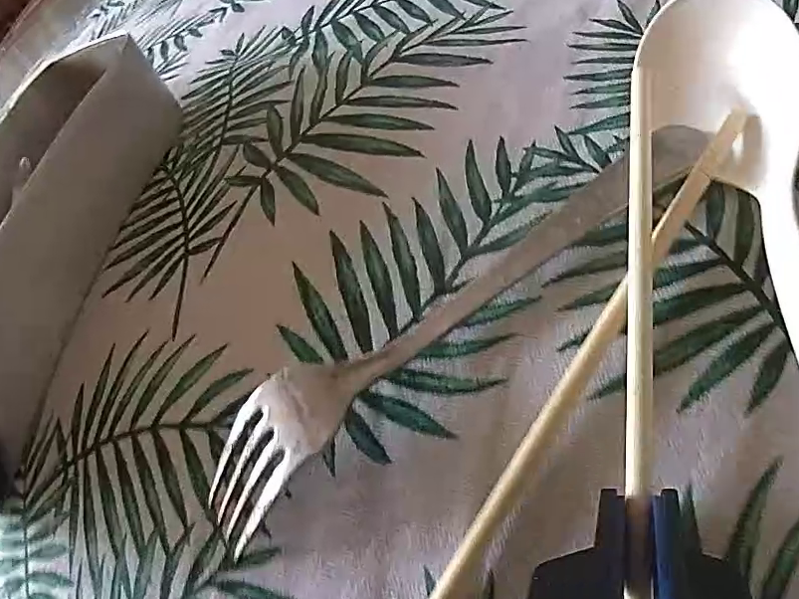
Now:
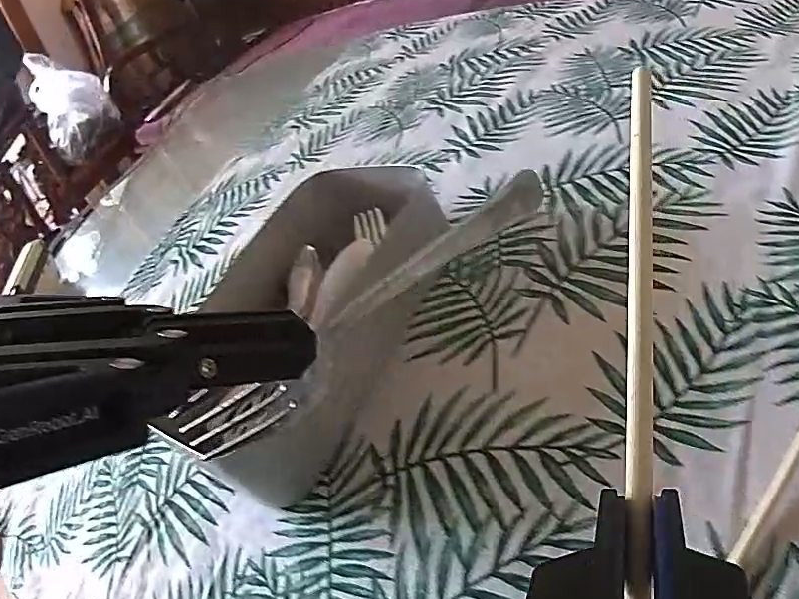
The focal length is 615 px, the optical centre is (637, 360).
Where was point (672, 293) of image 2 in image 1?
[419, 160]
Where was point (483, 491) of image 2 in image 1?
[149, 494]
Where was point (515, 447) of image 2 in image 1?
[184, 425]
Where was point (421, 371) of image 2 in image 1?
[111, 311]
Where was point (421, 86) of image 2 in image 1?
out of view
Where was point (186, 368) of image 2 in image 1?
moved
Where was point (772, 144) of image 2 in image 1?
out of view
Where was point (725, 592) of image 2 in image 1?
on the gripper
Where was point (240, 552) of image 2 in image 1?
out of view
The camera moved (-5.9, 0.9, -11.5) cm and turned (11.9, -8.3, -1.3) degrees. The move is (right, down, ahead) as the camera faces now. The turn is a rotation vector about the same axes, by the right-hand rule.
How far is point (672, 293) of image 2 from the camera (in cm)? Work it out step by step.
Match in image 1: (419, 160)
Lens distortion: too large to triangulate
Estimated depth ~ 31.3 cm
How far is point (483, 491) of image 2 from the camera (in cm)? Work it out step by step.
Match in image 1: (149, 494)
Lens distortion: too large to triangulate
Estimated depth ~ 26.2 cm
